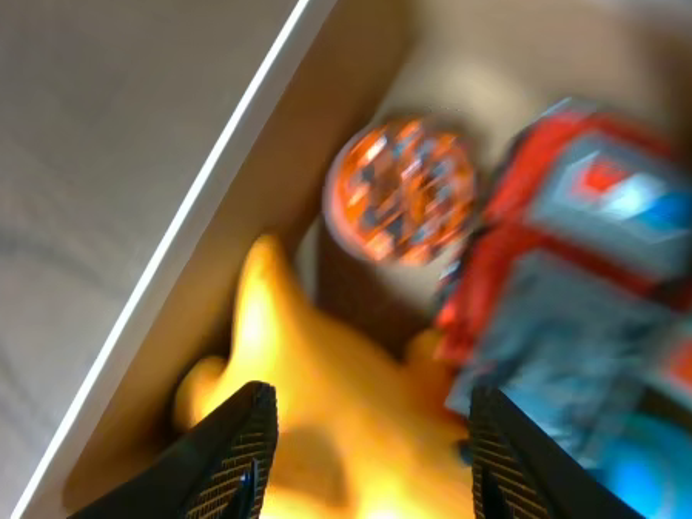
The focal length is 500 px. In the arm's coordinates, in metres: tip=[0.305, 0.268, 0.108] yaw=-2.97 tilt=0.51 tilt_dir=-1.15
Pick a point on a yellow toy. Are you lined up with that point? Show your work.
Yellow toy: pixel (366, 465)
Going straight down, the gripper lands at: (398, 362)
Gap right in the picture: about -0.006 m
Gap up in the picture: about -0.025 m
Picture right, in the arm's axes = (cos(yaw), sin(yaw)) = (cos(-2.97), sin(-2.97)) = (-0.985, -0.171)
Picture up, in the arm's axes = (-sin(yaw), cos(yaw)) = (0.171, -0.985)
Move = gap right * picture right + gap up * picture up = -0.006 * (-0.985, -0.171) + (-0.025) * (0.171, -0.985) = (0.002, 0.026) m
Goal = tip + move = (0.305, 0.268) + (0.002, 0.026) = (0.307, 0.294) m
Length of the move = sqrt(0.002^2 + 0.026^2) = 0.026 m
Lined up (within 0.02 m)? 0.026 >= 0.02, so no
